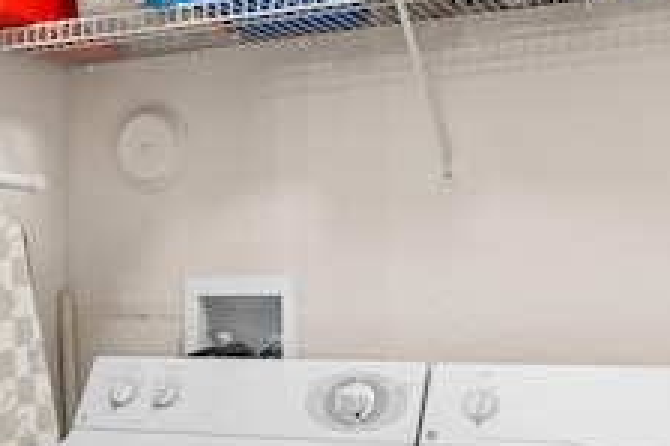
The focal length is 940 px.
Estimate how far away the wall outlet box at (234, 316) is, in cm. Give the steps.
Edge pixels: (184, 317), (298, 317)
Actual span ≈ 25.9 cm
Span in the image = 298 - 184 = 114 px
Depth = focal length * actual span / span in the image = 940 * 25.9 / 114 = 213.6 cm
